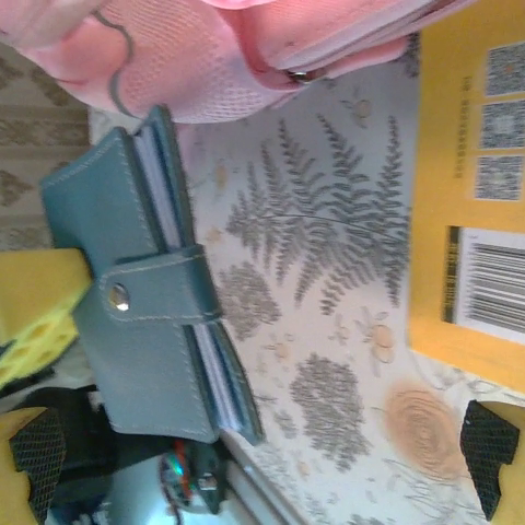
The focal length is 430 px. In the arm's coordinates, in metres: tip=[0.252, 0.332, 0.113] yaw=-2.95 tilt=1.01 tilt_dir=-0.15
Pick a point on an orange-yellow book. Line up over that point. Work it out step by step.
Orange-yellow book: at (505, 197)
Spot straight below the gripper: (474, 344)
Offset right in the image ≈ 0.008 m
Offset up in the image ≈ 0.048 m
Image right, in the arm's axes = (cos(yaw), sin(yaw)) = (cos(-2.95), sin(-2.95)) = (-0.982, -0.190)
Image up, in the arm's axes = (-sin(yaw), cos(yaw)) = (0.190, -0.982)
Move = offset right × image right + offset up × image up = 0.008 × (-0.982, -0.190) + 0.048 × (0.190, -0.982) = (0.001, -0.049) m
New position = tip + move = (0.252, 0.332) + (0.001, -0.049) = (0.253, 0.283) m
Length of the move = √(0.001² + (-0.049)²) = 0.049 m
Already lined up (within 0.02 m)? 0.049 ≥ 0.02, so no
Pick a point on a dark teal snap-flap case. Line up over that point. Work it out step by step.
Dark teal snap-flap case: at (150, 317)
Spot straight below the gripper: (474, 344)
Offset right in the image ≈ -0.058 m
Offset up in the image ≈ 0.012 m
Image right, in the arm's axes = (cos(yaw), sin(yaw)) = (cos(-2.95), sin(-2.95)) = (-0.982, -0.190)
Image up, in the arm's axes = (-sin(yaw), cos(yaw)) = (0.190, -0.982)
Move = offset right × image right + offset up × image up = -0.058 × (-0.982, -0.190) + 0.012 × (0.190, -0.982) = (0.059, -0.001) m
New position = tip + move = (0.252, 0.332) + (0.059, -0.001) = (0.311, 0.331) m
Length of the move = √(0.059² + (-0.001)²) = 0.059 m
Already lined up (within 0.02 m)? 0.059 ≥ 0.02, so no
